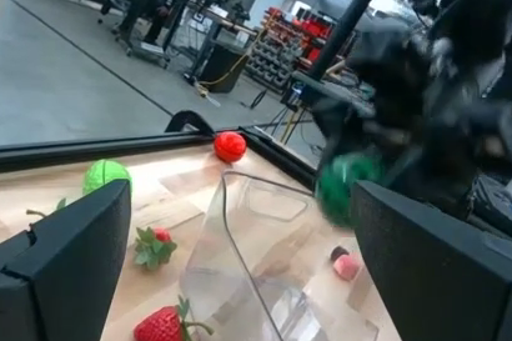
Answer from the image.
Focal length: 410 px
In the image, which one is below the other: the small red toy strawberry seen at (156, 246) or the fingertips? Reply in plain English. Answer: In the image, the small red toy strawberry seen at (156, 246) is below the fingertips.
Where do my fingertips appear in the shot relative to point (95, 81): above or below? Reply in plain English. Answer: The fingertips appear below point (95, 81) in the shot.
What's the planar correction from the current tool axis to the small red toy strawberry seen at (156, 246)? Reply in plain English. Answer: Move the gripper 2.0 in to the left and 5.9 in down.
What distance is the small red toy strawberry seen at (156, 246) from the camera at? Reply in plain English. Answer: Depth: 13.1 in.
